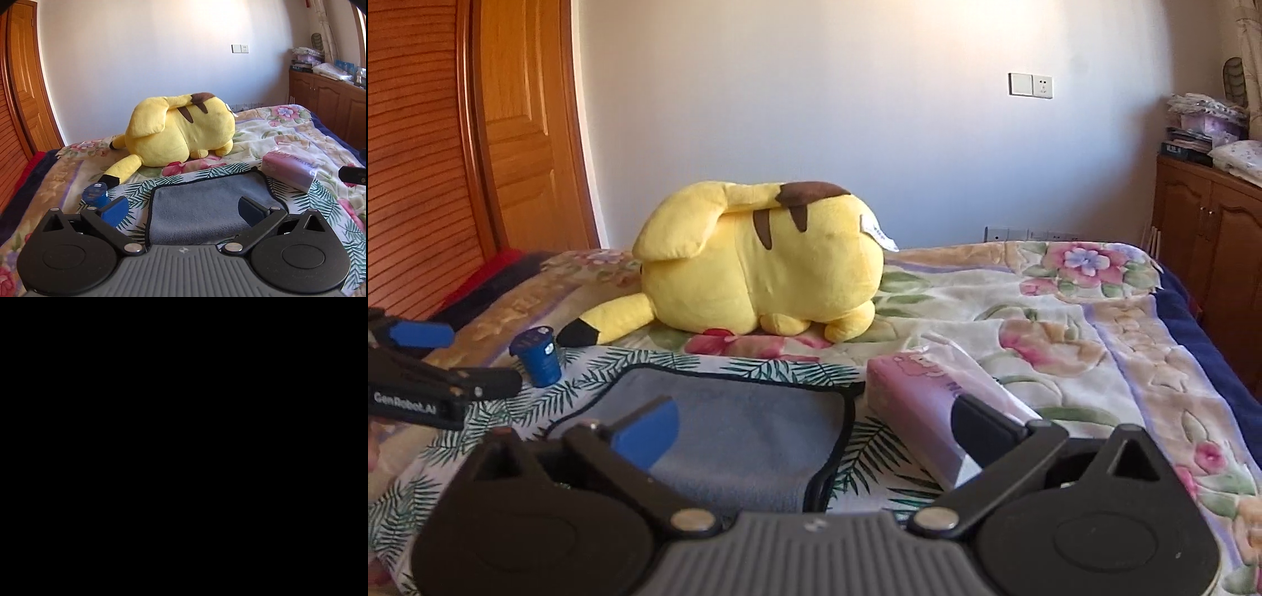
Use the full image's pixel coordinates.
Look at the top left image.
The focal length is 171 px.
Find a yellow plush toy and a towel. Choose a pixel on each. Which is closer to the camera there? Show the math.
Yellow plush toy: pixel (183, 130), depth ≈ 55.4 cm
Towel: pixel (206, 205), depth ≈ 37.3 cm
Depths: 37.3 < 55.4
Closer to the camera: towel
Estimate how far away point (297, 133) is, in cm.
65.9
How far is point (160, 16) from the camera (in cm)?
108.2
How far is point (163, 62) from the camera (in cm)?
132.0
